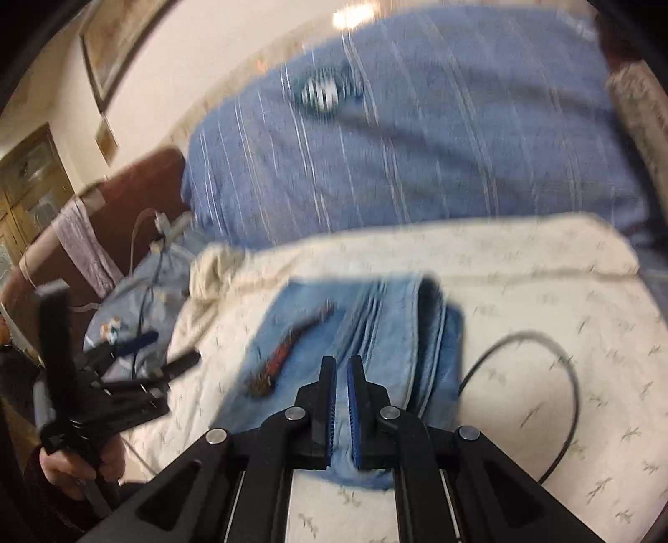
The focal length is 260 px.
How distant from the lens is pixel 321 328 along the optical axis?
0.234m

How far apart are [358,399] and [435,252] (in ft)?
0.987

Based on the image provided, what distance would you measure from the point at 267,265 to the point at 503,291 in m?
0.427

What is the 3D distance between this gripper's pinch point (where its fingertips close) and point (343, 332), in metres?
0.096

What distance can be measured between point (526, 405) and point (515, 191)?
0.309 metres

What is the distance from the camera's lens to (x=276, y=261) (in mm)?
508

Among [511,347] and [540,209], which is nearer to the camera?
[511,347]

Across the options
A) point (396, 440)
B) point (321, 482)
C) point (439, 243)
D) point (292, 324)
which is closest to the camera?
point (396, 440)

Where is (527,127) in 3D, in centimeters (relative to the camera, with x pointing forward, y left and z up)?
(24.5, -28.7, 25.0)

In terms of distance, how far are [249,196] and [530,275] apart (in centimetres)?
55.9

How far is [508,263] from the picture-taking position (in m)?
0.261

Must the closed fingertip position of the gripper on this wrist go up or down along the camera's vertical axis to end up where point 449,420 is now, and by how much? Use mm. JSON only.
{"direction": "down", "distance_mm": 60}

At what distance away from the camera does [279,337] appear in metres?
0.262

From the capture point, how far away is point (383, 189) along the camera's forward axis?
1.322ft

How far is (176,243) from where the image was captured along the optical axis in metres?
0.614

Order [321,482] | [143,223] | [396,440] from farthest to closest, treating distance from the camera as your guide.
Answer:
[143,223] → [321,482] → [396,440]

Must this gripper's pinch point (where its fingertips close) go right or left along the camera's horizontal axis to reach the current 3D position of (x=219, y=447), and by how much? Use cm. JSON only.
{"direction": "left", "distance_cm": 3.7}

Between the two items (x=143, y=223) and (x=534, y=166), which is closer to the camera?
(x=534, y=166)

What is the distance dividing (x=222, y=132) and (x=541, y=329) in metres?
0.727

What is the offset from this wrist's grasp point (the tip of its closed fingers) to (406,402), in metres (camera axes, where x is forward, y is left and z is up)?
(0.032, -0.046, -0.039)

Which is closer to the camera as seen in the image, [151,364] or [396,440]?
[396,440]

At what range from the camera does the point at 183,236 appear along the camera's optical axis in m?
0.626

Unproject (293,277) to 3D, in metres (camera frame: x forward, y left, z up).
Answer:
(0.454, 0.081, 0.027)

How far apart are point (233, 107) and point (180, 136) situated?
61.9cm

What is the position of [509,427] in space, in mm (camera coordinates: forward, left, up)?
(144, -133, -104)

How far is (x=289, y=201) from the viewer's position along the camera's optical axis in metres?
0.491

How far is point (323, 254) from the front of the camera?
0.462 metres
